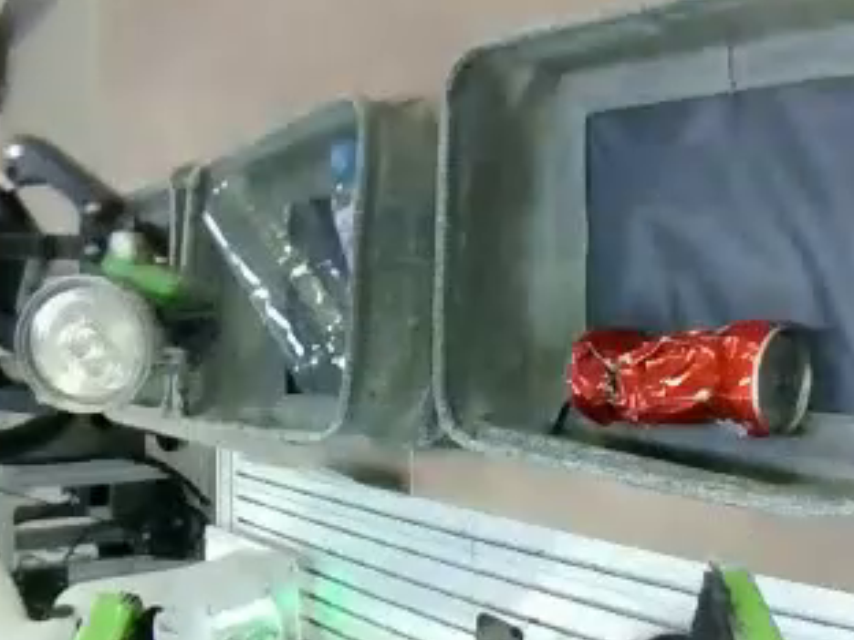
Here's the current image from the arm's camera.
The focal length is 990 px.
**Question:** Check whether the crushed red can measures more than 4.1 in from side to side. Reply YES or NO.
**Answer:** NO

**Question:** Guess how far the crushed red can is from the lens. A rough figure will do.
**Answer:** 17 in

